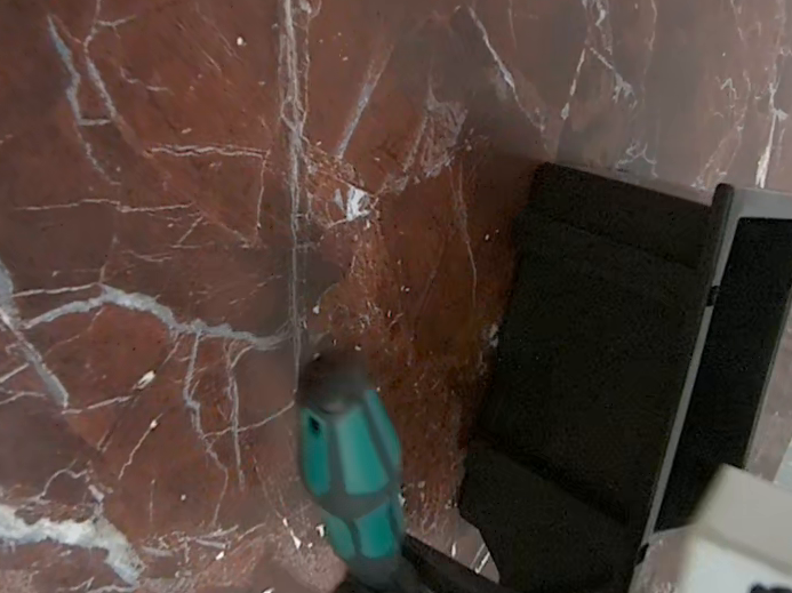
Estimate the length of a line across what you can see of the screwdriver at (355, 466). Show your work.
Physical size ≈ 2.7 cm
Edge pixels: (300, 470), (399, 464)
Size in the image = sqrt((399 - 300)^2 + (470 - 464)^2) = 99 px
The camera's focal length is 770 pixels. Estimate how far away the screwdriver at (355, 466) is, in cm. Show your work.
Depth = focal length * physical size / size in the image = 770 * 2.7 / 99 = 21.0 cm
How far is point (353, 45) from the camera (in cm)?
22.3
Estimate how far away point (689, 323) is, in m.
0.263
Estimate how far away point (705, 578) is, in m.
0.180
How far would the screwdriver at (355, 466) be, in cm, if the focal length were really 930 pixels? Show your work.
Depth = focal length * physical size / size in the image = 930 * 2.7 / 99 = 25.4 cm
